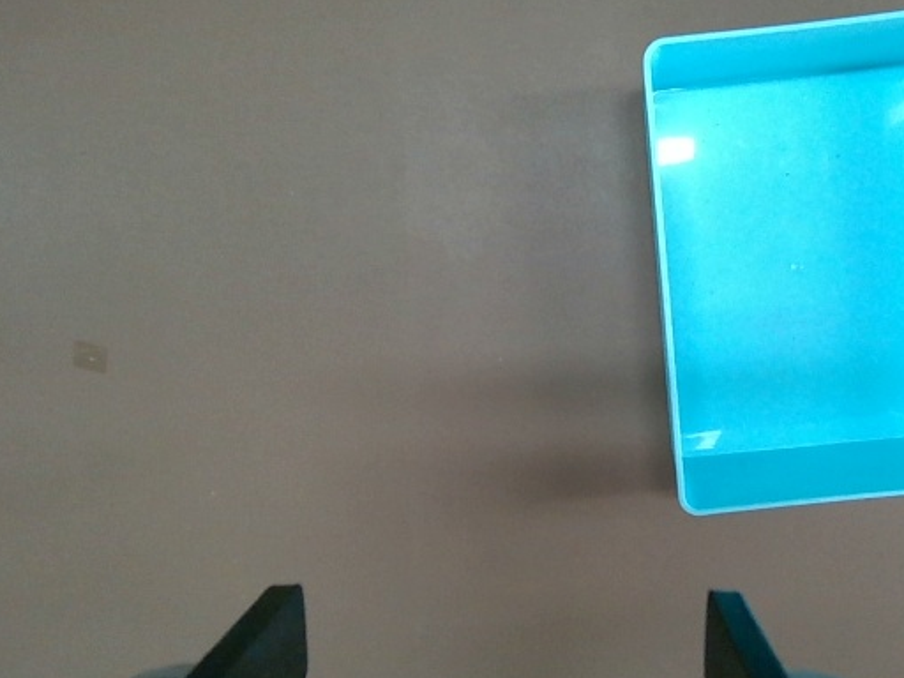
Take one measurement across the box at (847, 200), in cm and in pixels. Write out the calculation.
Actual span ≈ 32.5 cm
Edges: (833, 21), (872, 496)
Span in pixels = sqrt((872 - 833)^2 + (496 - 21)^2) = 477 px
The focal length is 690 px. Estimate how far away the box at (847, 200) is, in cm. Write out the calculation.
Depth = focal length * actual span / span in pixels = 690 * 32.5 / 477 = 47.0 cm
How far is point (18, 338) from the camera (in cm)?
57.6
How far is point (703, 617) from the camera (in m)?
0.599
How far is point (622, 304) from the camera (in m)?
0.558
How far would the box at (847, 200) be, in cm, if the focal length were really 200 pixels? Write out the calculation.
Depth = focal length * actual span / span in pixels = 200 * 32.5 / 477 = 13.6 cm
